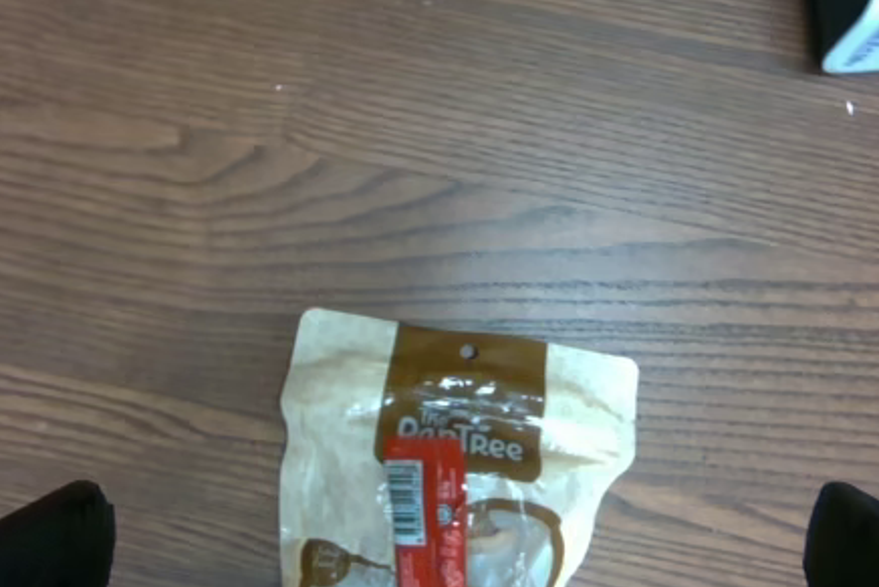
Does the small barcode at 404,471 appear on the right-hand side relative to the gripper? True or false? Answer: False
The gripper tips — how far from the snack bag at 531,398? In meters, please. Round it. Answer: ~0.19 m
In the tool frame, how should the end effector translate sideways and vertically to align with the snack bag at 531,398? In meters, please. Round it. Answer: Right by 0.04 m, down by 0.10 m
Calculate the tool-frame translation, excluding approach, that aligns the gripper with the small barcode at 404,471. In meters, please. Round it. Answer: Left by 0.02 m, down by 0.11 m
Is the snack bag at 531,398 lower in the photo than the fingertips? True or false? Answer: False
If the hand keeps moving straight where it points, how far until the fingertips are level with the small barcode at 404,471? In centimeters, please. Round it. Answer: ~13 cm
